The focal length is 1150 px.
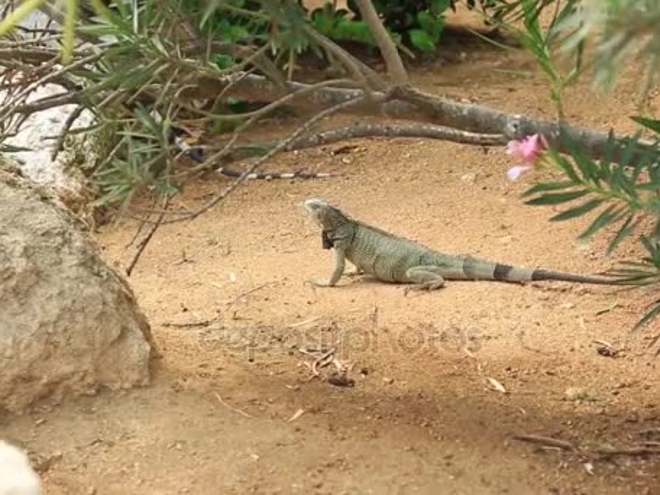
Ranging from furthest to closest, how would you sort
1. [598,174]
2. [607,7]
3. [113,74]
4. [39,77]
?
1. [39,77]
2. [113,74]
3. [598,174]
4. [607,7]

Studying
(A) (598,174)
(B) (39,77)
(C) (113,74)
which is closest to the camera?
(A) (598,174)

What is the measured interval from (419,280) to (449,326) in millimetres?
1004

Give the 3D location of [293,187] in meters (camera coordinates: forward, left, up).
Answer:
(6.74, 0.22, 0.35)

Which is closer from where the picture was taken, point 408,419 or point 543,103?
point 408,419

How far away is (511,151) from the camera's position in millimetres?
2110

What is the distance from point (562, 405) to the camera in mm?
3435

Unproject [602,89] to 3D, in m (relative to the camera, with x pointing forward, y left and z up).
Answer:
(1.63, -0.39, 0.23)

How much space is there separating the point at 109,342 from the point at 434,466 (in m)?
1.01

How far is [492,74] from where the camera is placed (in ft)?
25.9

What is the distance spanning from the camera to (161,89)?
2.90 meters

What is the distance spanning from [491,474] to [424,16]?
559cm

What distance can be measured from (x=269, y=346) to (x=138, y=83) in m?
1.55

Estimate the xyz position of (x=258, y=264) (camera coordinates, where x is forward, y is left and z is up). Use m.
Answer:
(5.47, 0.34, -0.08)

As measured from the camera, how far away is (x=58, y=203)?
372 cm

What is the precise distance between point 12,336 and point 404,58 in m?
5.50

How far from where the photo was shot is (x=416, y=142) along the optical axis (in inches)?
276

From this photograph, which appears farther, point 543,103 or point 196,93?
point 543,103

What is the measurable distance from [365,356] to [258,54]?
1.43 metres

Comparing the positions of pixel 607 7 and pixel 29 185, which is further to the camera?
pixel 29 185

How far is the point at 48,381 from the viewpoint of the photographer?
10.4 ft

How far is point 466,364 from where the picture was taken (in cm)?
383

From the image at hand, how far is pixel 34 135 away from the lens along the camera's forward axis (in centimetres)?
616
